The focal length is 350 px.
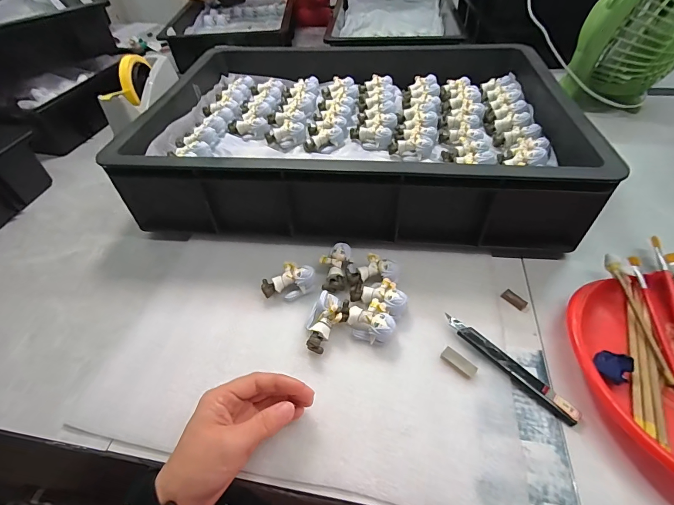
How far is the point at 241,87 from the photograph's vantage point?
638 mm

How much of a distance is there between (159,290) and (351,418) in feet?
0.908

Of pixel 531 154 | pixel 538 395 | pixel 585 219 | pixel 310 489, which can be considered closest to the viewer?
pixel 310 489

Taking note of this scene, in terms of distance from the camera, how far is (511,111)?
53.5 centimetres

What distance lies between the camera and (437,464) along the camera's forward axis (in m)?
0.290

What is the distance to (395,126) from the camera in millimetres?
543

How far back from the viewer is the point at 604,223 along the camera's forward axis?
480mm

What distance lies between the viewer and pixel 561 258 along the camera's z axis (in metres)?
0.441

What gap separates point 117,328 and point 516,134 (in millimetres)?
578

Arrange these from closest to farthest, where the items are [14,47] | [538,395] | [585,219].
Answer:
[538,395] < [585,219] < [14,47]

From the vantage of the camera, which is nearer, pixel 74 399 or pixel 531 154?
pixel 74 399

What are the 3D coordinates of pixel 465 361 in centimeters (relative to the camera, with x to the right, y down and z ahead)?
(12.7, 10.8, 34.1)

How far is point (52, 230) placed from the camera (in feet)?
1.688

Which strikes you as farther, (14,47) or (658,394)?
(14,47)

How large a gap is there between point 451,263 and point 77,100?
73.1cm

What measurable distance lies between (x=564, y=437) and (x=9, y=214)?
767mm

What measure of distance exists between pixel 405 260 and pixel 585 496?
27.1 cm

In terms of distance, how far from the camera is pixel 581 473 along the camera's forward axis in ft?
0.933

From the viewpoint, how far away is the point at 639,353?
34.0 cm

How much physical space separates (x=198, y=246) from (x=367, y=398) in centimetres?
30.1

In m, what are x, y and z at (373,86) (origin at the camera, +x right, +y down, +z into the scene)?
(0.066, -0.303, 0.630)

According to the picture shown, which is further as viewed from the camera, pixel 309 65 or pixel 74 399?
pixel 309 65

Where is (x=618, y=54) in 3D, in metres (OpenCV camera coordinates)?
(0.476, -0.335, 0.584)
